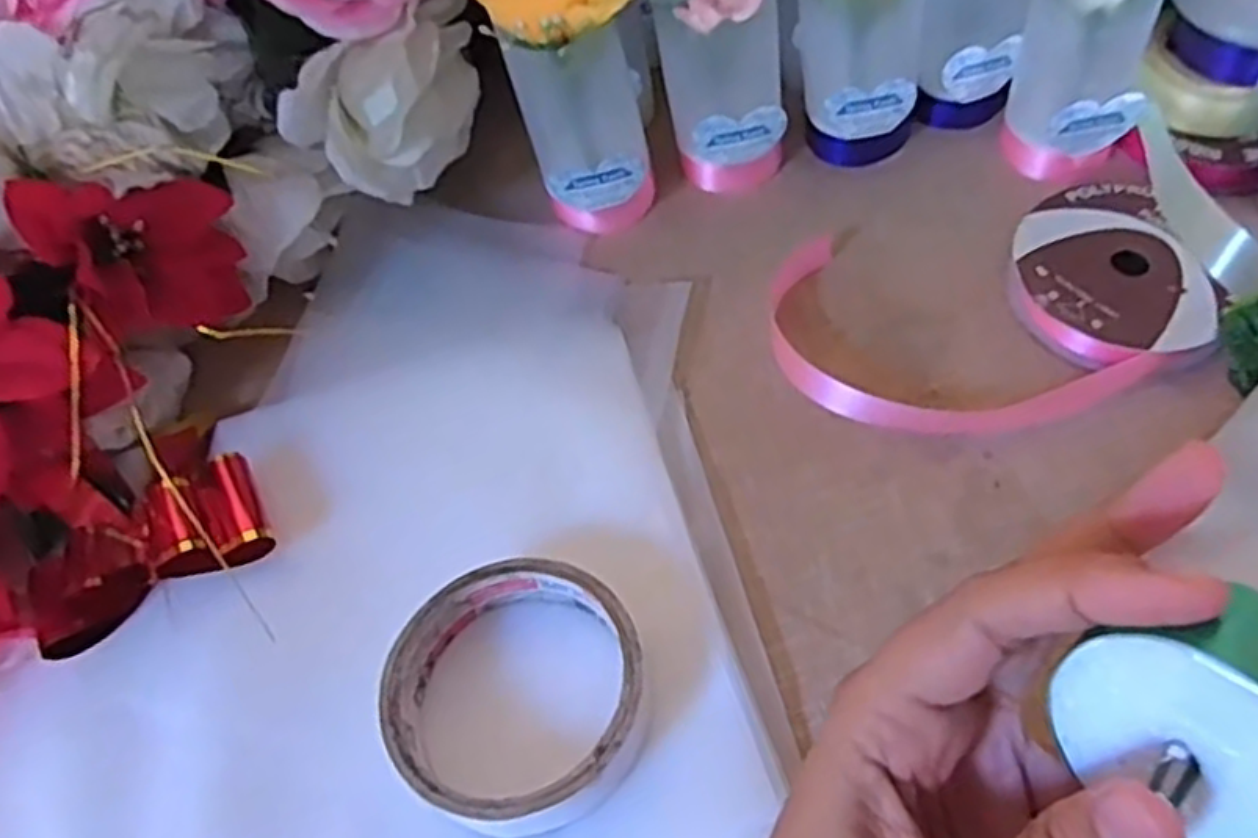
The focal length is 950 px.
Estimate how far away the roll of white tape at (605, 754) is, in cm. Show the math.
Opposite edges: (511, 559), (511, 837)
True span: about 9.4 cm
Apparent span = 837 - 559 = 278 px
Distance from the camera = focal length * true span / apparent span = 950 * 9.4 / 278 = 32.1 cm
